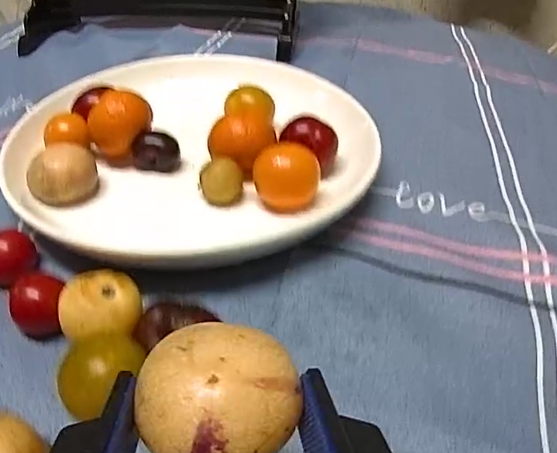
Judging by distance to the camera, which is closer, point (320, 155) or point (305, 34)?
point (320, 155)

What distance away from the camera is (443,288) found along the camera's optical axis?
24.9 cm

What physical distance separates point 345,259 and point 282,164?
0.064 meters

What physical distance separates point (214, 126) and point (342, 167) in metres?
0.088

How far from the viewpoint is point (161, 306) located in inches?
8.12

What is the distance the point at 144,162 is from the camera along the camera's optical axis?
0.306 m

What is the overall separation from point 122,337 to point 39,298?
5.8 cm

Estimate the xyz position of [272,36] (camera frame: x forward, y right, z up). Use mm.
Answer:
(584, -3, 246)

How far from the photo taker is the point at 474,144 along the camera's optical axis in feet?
1.213

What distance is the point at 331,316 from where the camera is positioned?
0.232 metres

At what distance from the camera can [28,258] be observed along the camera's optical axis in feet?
0.762

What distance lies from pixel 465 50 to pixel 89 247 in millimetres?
522

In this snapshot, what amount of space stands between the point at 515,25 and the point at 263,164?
107.2cm

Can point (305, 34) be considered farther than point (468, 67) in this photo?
Yes

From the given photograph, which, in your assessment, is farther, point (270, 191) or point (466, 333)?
point (270, 191)

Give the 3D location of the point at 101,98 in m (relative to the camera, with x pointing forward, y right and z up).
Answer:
(0.297, -0.117, 0.088)

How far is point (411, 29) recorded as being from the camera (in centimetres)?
59.8

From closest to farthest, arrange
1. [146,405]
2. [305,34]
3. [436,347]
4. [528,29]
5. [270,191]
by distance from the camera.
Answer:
1. [146,405]
2. [436,347]
3. [270,191]
4. [305,34]
5. [528,29]

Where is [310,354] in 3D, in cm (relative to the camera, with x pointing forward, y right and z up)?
(21.8, 1.6, -6.0)

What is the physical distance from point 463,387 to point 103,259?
186mm

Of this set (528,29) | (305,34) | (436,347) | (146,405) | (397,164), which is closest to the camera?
(146,405)

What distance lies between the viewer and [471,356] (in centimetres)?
21.6

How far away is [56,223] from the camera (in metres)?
0.264
